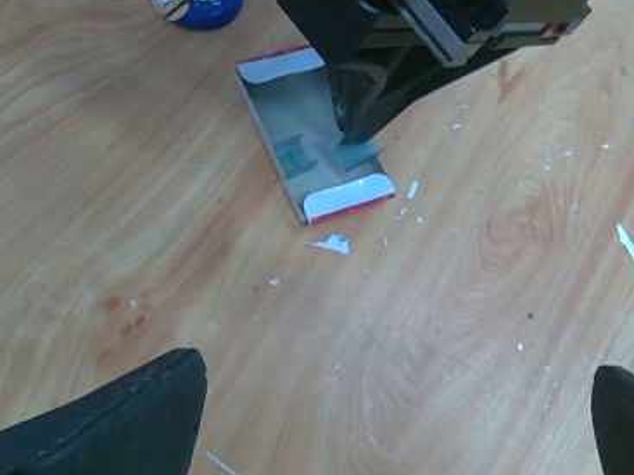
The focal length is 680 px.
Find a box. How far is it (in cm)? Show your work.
Pixel: (315, 145)
Edge pixels: (279, 55), (348, 207)
Size in the image = √((348 - 279)² + (207 - 55)²) = 167 px
Actual size ≈ 6.9 cm
Depth = focal length · actual size / size in the image = 680 · 6.9 / 167 = 28.1 cm
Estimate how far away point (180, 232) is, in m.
0.252
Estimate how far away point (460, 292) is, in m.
0.278
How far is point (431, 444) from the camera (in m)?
0.258
